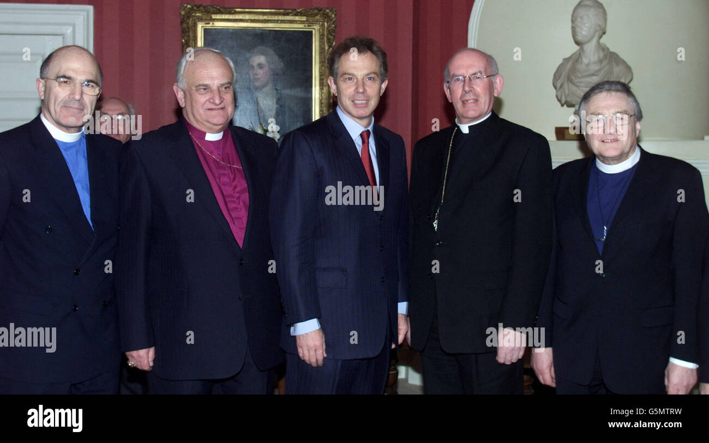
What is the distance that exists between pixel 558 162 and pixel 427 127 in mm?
1039

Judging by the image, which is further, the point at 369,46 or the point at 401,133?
the point at 401,133

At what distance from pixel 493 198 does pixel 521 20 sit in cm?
293

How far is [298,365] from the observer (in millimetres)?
2438

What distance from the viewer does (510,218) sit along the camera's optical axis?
251 cm

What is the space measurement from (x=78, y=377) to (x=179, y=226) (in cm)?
65

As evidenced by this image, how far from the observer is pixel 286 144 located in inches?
96.7

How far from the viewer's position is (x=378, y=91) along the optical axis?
2555mm

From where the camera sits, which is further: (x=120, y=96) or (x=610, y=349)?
(x=120, y=96)

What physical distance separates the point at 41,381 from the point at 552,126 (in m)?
3.89

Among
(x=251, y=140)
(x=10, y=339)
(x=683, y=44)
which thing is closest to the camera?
(x=10, y=339)

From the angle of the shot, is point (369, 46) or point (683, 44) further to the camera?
point (683, 44)

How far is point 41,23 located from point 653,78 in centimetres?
444

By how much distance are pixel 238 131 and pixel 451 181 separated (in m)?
0.91

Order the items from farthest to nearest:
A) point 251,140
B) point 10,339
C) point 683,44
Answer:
point 683,44 > point 251,140 > point 10,339

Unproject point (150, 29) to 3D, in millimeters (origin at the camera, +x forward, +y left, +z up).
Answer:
(4797, 1505, 1415)

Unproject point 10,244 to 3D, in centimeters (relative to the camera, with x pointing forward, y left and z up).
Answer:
(231, 122, -8)

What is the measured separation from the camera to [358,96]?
250cm

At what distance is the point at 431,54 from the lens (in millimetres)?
5004

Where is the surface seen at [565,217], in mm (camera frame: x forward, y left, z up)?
(2502, -810, 17)

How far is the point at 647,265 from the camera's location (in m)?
2.32

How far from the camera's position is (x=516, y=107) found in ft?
16.3

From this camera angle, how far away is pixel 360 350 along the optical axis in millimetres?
2414
